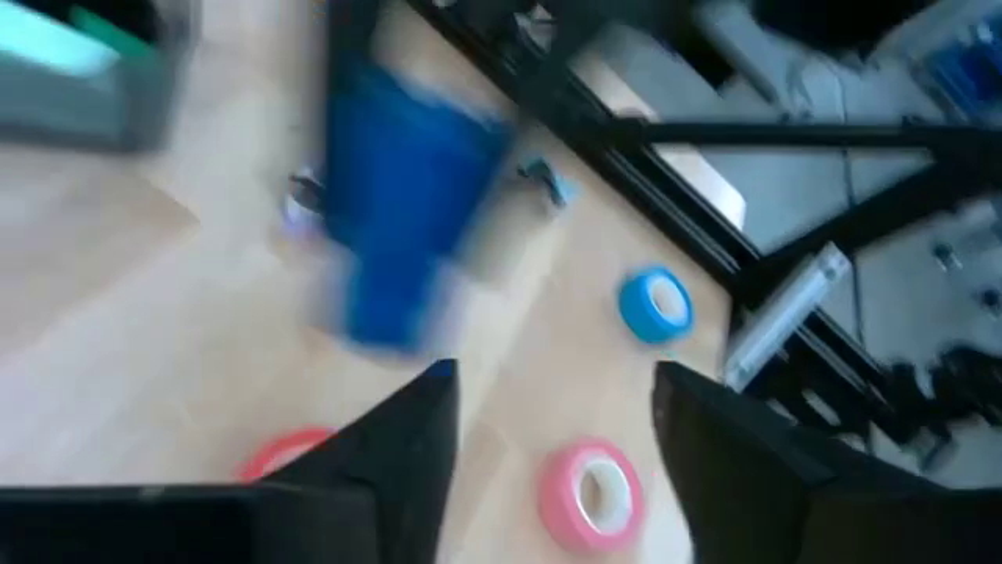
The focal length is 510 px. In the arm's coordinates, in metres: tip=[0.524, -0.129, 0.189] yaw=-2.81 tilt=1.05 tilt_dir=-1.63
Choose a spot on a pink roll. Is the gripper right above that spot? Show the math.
Pink roll: pixel (589, 484)
Going straight down, the gripper lands at: (309, 506)
Offset right in the image ~ 0.166 m
Offset up in the image ~ 0.027 m
Image right, in the arm's axes = (cos(yaw), sin(yaw)) = (cos(-2.81), sin(-2.81)) = (-0.946, -0.326)
Image up, in the arm's axes = (-sin(yaw), cos(yaw)) = (0.326, -0.946)
Move = offset right * image right + offset up * image up = 0.166 * (-0.946, -0.326) + 0.027 * (0.326, -0.946) = (-0.148, -0.080) m
New position = tip + move = (0.524, -0.129) + (-0.148, -0.080) = (0.376, -0.209) m
Length of the move = sqrt((-0.148)**2 + (-0.080)**2) = 0.168 m
Lined up (within 0.02 m)? 0.168 >= 0.02, so no
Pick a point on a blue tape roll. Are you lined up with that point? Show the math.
Blue tape roll: pixel (655, 304)
Going straight down, the gripper lands at: (309, 506)
Offset right in the image ~ 0.224 m
Offset up in the image ~ 0.166 m
Image right, in the arm's axes = (cos(yaw), sin(yaw)) = (cos(-2.81), sin(-2.81)) = (-0.946, -0.326)
Image up, in the arm's axes = (-sin(yaw), cos(yaw)) = (0.326, -0.946)
Move = offset right * image right + offset up * image up = 0.224 * (-0.946, -0.326) + 0.166 * (0.326, -0.946) = (-0.158, -0.230) m
New position = tip + move = (0.524, -0.129) + (-0.158, -0.230) = (0.366, -0.359) m
Length of the move = sqrt((-0.158)**2 + (-0.230)**2) = 0.279 m
Lined up (within 0.02 m)? 0.279 >= 0.02, so no
